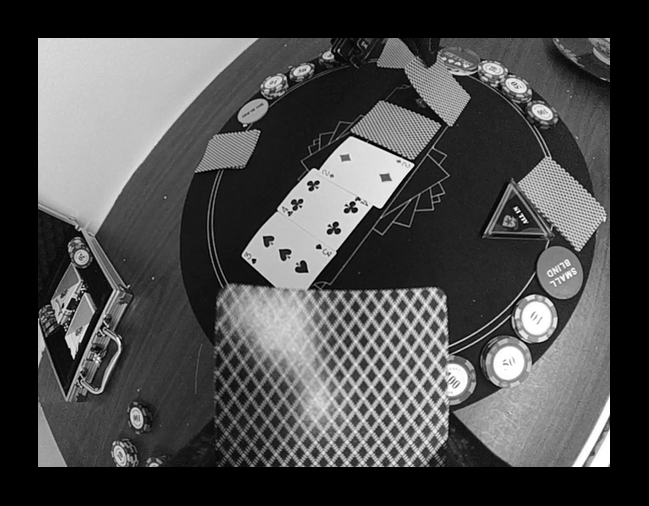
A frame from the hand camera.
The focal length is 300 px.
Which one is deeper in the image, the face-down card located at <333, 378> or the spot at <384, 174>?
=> The spot at <384, 174>
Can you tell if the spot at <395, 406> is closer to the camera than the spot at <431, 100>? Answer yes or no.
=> Yes
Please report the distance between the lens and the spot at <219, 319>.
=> 73 millimetres
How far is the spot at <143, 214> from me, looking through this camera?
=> 390 millimetres
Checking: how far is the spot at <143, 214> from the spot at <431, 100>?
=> 423 millimetres
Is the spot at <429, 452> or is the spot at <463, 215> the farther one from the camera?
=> The spot at <463, 215>
